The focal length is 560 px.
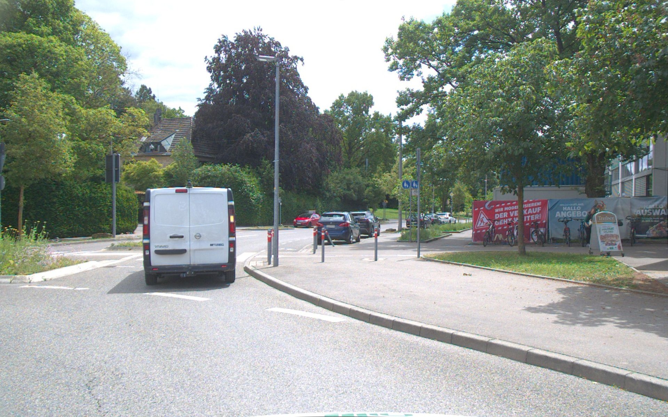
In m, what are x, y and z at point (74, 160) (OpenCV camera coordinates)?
(-14.54, -2.37, 30.87)

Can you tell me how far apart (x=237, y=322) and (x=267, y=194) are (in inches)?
1988

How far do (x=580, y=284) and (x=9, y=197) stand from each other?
28.6 metres

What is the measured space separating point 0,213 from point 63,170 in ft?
12.4

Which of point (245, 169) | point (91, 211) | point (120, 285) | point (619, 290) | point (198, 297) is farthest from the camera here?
point (245, 169)

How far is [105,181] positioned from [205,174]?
17465mm

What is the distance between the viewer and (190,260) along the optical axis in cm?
1086

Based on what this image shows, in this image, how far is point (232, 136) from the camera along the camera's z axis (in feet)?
221

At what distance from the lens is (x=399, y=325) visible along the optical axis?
7122 millimetres

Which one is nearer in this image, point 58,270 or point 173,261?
point 173,261

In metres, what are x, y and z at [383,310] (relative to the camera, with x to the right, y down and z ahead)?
(0.61, 1.39, 7.75)

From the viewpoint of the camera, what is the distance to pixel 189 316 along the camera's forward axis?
8.15 m

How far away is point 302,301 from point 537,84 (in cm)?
1017

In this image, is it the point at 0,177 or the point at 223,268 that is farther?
the point at 0,177

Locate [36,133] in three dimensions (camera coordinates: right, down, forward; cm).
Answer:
(-1375, -309, 2544)

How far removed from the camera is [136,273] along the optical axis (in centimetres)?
1392

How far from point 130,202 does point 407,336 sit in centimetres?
3454

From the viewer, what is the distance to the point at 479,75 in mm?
17014

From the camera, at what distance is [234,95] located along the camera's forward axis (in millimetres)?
64158

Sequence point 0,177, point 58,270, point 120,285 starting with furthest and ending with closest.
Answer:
point 0,177, point 58,270, point 120,285

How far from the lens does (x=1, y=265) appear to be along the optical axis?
12.7 meters

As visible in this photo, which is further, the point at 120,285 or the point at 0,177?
the point at 0,177

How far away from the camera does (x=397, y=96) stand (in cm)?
3091
